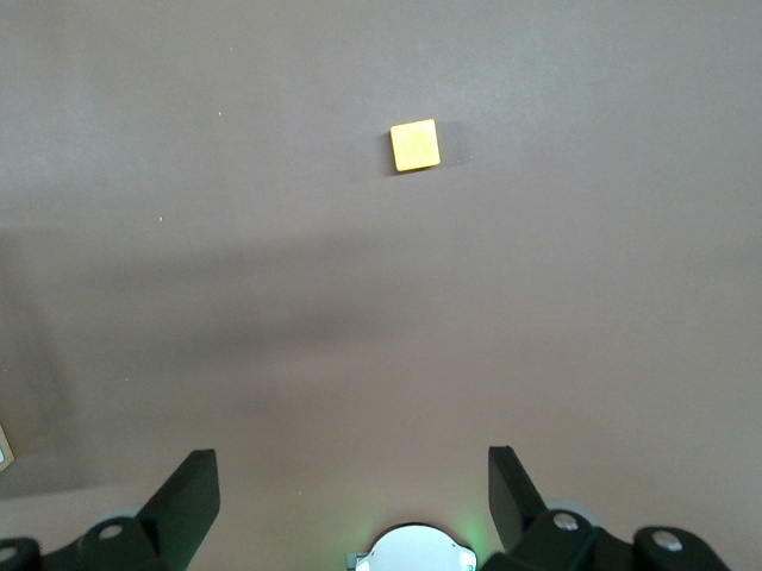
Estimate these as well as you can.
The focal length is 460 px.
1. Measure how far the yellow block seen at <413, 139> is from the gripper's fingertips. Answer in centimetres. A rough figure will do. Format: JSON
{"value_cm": 42}
